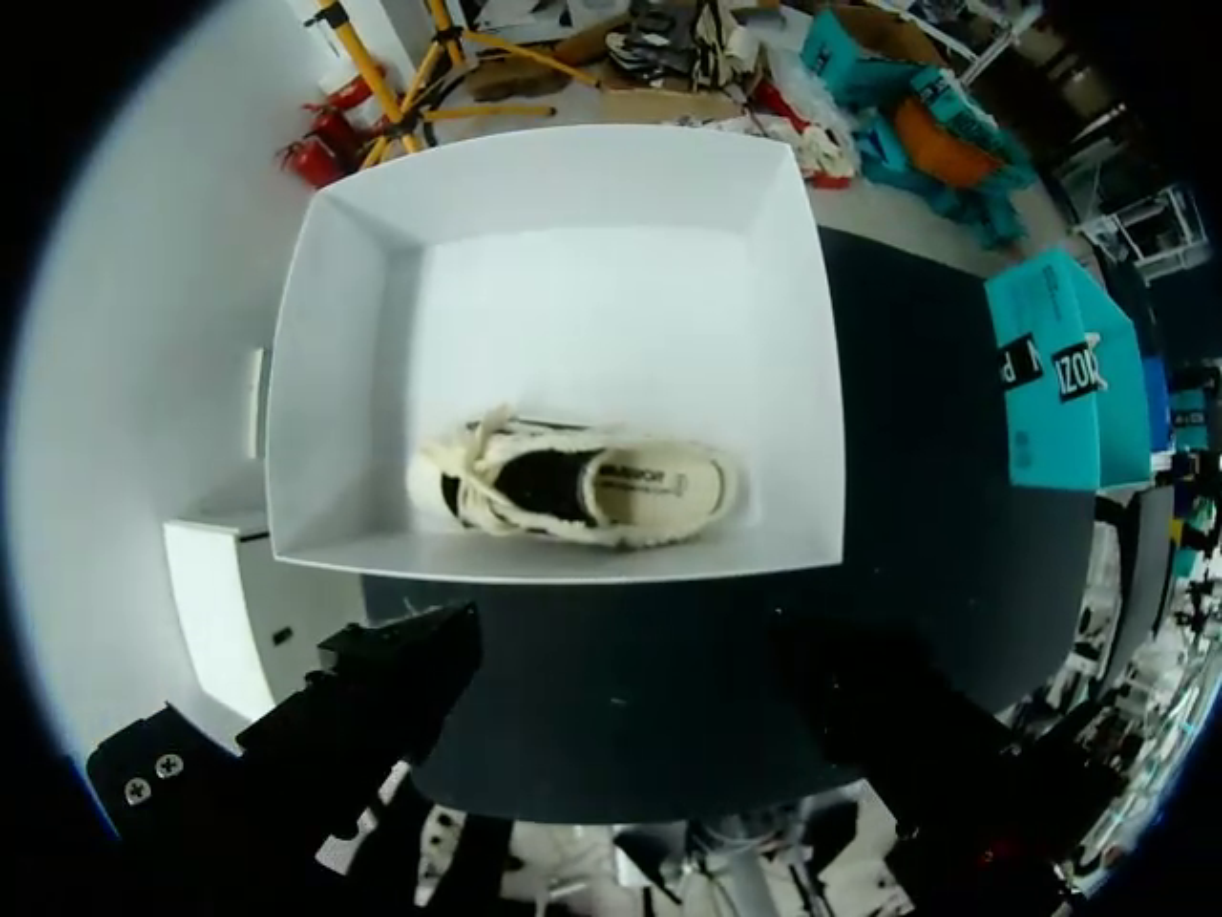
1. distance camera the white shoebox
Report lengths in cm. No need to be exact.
Approx. 34 cm.
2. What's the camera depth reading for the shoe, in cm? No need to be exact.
Approx. 28 cm.
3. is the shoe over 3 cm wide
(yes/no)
Yes.
